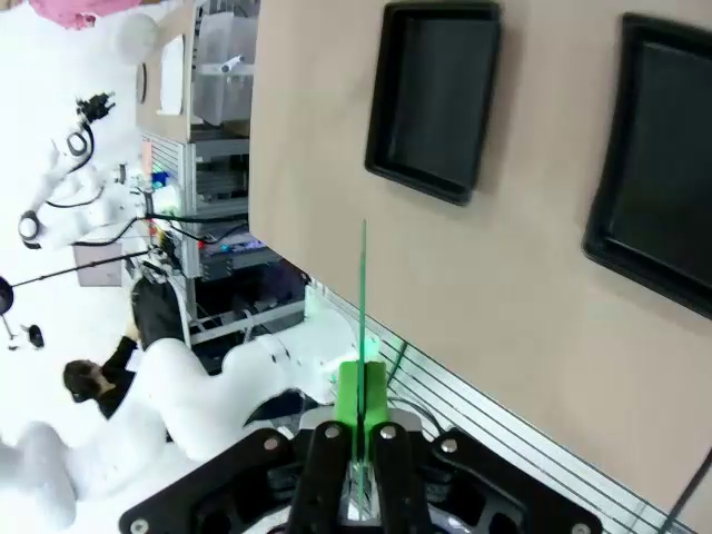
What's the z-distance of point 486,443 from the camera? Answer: 0.59 m.
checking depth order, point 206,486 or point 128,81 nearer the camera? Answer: Point 206,486.
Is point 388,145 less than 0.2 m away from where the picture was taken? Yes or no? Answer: No.
